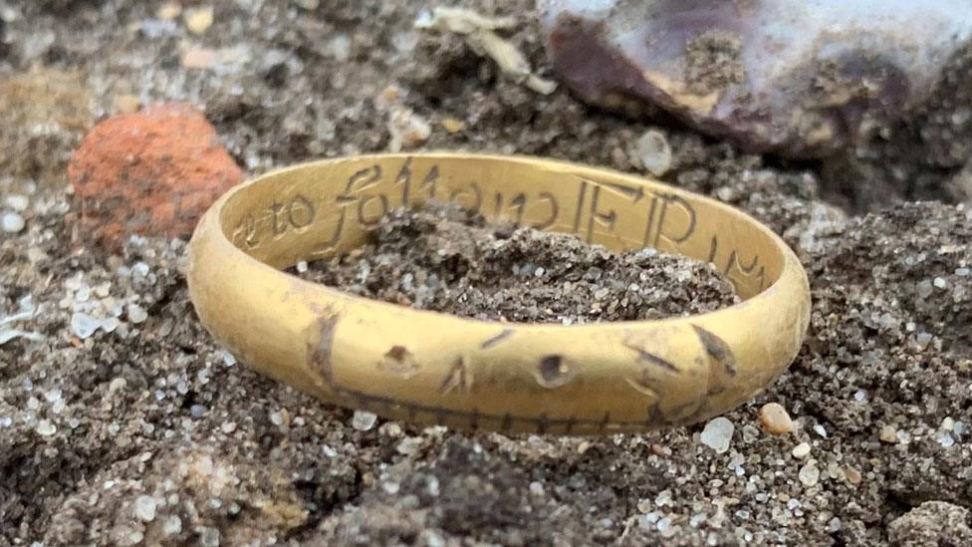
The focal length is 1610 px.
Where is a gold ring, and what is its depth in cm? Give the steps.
Location: (492, 352)
Edge pixels: (188, 272), (806, 327)
Size in the image = sqrt((806 - 188)^2 + (327 - 272)^2) = 620 px
Physical size ≈ 1.9 cm
Depth = focal length * physical size / size in the image = 1610 * 1.9 / 620 = 4.9 cm
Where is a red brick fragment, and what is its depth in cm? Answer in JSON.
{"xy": [149, 174], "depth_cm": 6.3}
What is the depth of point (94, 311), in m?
0.059
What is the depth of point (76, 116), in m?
0.068
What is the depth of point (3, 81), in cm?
7.0
